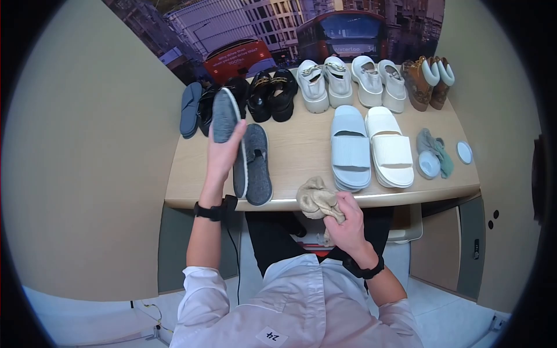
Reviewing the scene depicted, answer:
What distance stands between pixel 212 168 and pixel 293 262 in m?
0.40

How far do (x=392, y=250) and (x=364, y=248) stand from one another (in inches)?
33.82

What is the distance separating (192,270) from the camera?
338mm

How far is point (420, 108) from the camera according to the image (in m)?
0.43

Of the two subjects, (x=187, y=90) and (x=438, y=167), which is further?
(x=187, y=90)

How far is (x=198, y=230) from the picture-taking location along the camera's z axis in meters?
0.35

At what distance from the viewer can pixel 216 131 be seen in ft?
1.16

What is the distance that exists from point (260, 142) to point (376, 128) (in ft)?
1.11

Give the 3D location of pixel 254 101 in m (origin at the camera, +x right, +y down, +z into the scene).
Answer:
(-0.063, -0.249, 0.535)

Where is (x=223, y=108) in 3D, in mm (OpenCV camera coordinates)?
(-105, -146, 340)

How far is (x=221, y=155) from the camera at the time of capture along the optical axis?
351 mm

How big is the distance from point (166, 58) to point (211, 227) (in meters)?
0.72

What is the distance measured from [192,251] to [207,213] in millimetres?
106

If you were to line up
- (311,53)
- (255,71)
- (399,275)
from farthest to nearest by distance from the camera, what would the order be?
(399,275), (255,71), (311,53)

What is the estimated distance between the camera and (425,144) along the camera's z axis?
38.4cm

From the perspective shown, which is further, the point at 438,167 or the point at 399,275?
the point at 399,275

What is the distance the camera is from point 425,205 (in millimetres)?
680

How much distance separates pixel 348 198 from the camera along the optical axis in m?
0.36

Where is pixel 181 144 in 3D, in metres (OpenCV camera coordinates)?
(-0.397, -0.147, 0.679)

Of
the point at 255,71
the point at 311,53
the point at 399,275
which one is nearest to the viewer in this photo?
the point at 311,53

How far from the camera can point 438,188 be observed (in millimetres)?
368

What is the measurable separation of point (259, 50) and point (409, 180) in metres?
0.69
